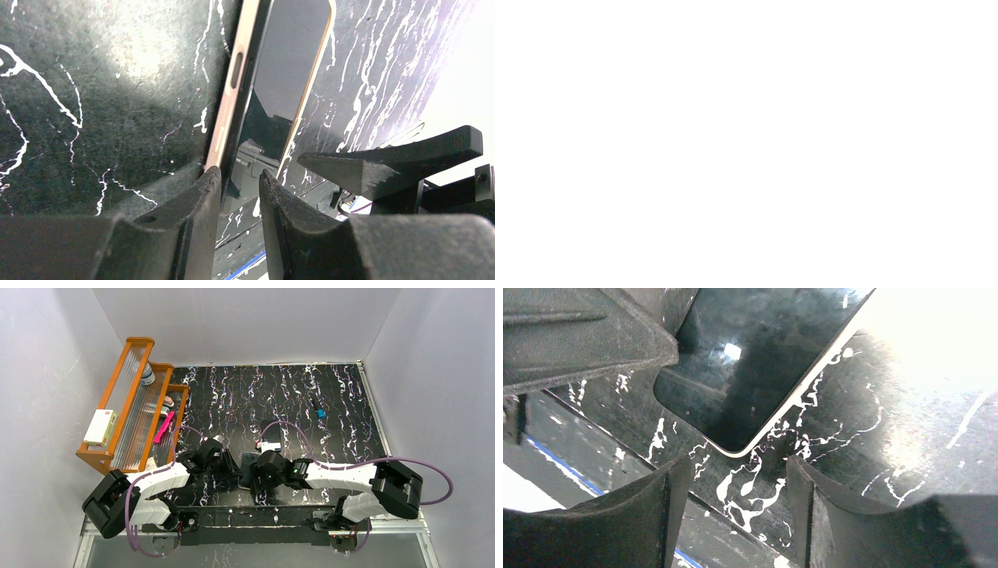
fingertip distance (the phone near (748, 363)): 6 centimetres
